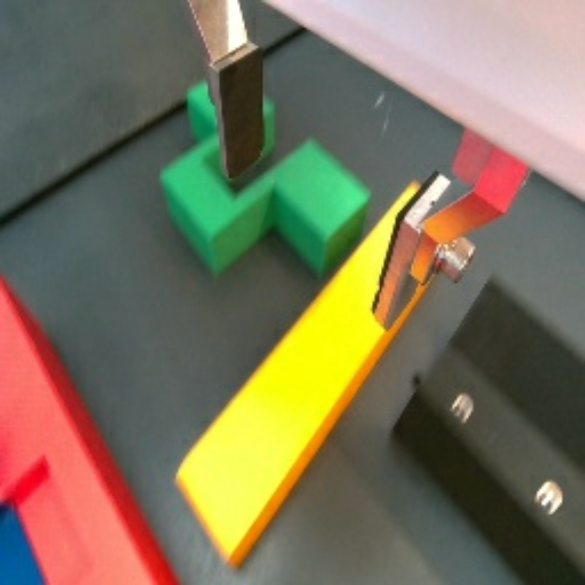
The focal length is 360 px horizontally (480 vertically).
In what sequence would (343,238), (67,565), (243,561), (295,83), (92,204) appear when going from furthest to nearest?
(295,83), (92,204), (343,238), (243,561), (67,565)

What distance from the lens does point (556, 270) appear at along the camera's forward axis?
26.2cm

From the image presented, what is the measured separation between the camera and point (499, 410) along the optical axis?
20.6 cm

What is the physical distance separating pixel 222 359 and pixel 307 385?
6.8 cm

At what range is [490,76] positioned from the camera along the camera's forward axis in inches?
2.24

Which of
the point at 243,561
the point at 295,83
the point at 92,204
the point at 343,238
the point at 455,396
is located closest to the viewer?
the point at 243,561

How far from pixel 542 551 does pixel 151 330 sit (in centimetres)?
22.2

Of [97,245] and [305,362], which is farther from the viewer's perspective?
[97,245]

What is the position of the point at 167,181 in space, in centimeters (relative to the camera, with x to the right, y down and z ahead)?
(-8.2, -5.9, 24.9)

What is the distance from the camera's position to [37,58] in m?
0.26

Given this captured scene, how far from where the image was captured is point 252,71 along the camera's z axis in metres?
0.14

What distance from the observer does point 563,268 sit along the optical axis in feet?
0.86

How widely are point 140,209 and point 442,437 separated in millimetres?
239

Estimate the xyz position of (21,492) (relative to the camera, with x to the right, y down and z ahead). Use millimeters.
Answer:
(-106, 60, 142)

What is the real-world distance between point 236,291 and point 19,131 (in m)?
0.19

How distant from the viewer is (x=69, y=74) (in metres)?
0.27

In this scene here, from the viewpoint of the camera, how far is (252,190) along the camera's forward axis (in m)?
0.25

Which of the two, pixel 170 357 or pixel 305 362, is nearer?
pixel 305 362

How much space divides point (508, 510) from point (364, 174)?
0.21 meters

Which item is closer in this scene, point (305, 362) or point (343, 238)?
point (305, 362)

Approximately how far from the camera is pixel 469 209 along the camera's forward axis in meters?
0.10

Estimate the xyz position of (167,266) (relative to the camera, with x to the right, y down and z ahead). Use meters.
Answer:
(-0.084, -0.015, 0.255)

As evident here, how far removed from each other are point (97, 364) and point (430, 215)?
7.98 inches
